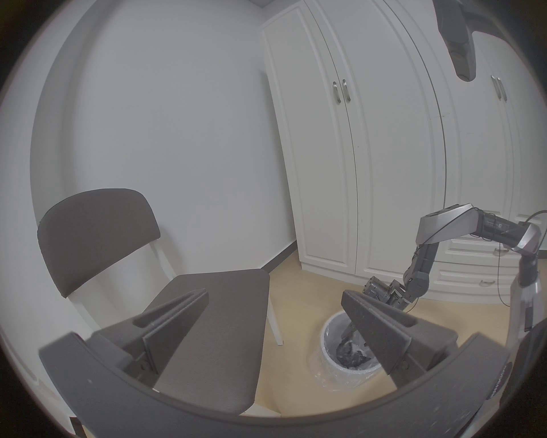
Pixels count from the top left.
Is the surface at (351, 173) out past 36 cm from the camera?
Yes.
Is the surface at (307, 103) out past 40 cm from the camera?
Yes.
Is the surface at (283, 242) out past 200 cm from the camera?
No.
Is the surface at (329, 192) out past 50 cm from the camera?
Yes.
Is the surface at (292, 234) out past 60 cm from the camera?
Yes.
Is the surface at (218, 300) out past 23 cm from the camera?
Yes.
